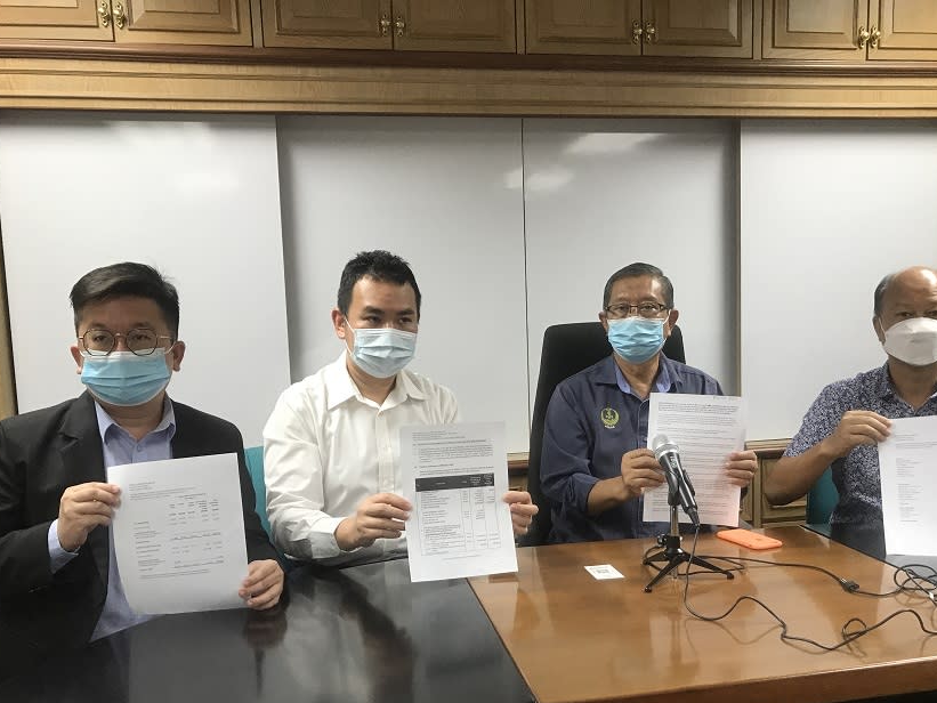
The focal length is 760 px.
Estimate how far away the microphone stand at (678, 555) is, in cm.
146.7
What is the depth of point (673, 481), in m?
1.41
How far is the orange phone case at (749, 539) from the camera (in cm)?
164.1
